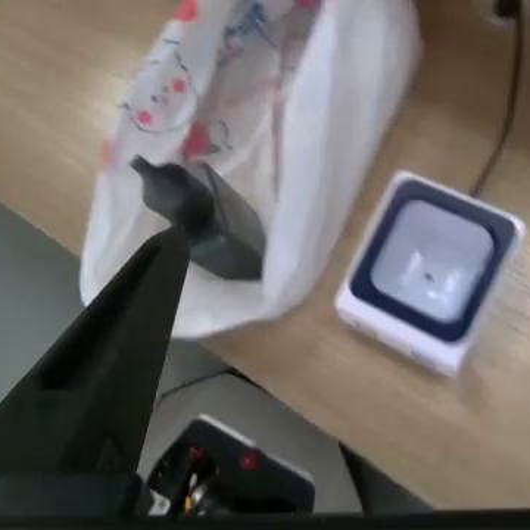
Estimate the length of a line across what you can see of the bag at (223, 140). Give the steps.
Physical size ≈ 19.2 cm
Opposite edges: (125, 96), (354, 200)
Apparent size = √((354 − 125)² + (200 − 96)²) = 252 px
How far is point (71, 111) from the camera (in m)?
0.471
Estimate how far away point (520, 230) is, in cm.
29.5
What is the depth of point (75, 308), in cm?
123.3
